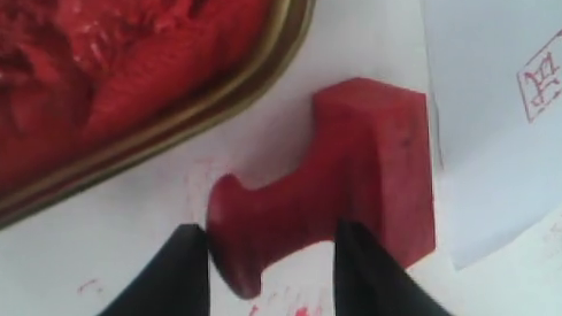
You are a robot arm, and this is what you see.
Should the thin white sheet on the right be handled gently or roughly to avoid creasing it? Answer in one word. Gently
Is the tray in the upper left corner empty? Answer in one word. No
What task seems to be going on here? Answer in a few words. Stamping paper with red ink
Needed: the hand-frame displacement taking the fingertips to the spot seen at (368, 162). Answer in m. To get to the spot seen at (368, 162): 0.021 m right, 0.019 m up and 0.009 m forward.
